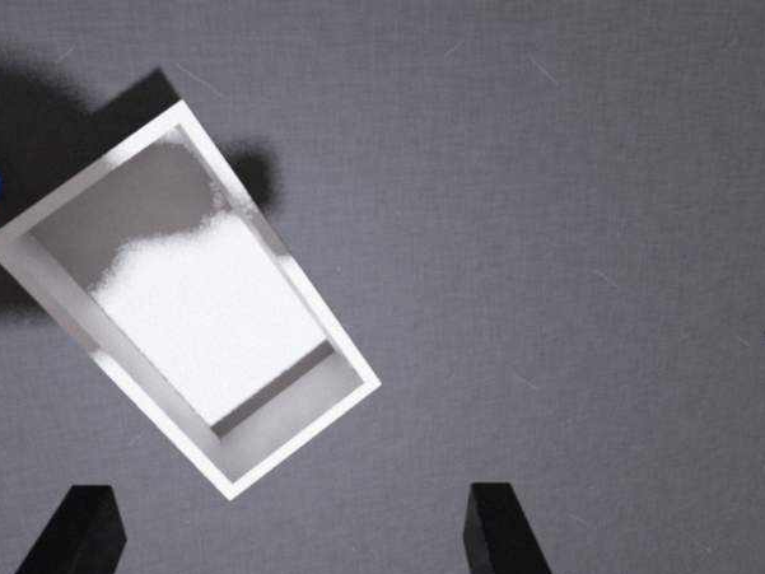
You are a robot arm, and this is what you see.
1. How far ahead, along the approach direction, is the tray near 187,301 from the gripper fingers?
5.8 in
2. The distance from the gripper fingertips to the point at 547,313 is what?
9.6 in
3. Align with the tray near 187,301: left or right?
left
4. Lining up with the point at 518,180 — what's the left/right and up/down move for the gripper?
3.8 in right, 0.2 in up
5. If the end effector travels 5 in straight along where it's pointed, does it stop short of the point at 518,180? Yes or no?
yes
